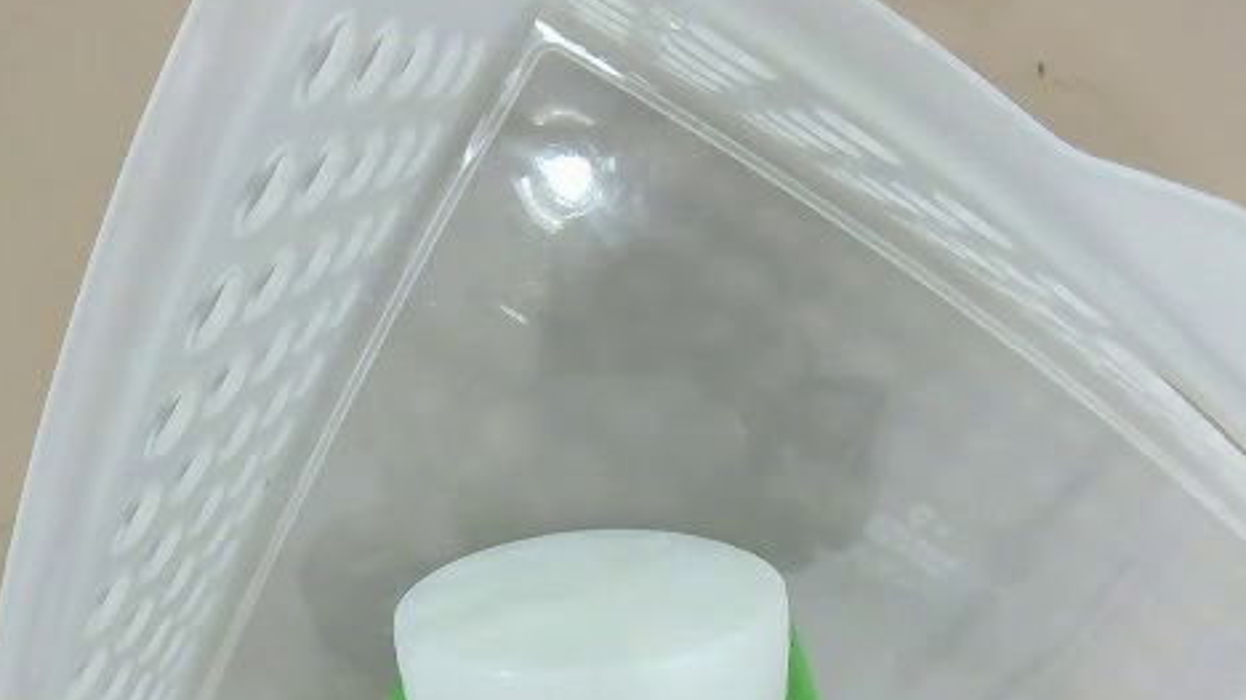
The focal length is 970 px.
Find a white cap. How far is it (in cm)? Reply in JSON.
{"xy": [589, 656], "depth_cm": 11.1}
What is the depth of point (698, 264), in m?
0.13
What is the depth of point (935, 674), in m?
0.16
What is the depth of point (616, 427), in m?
0.15
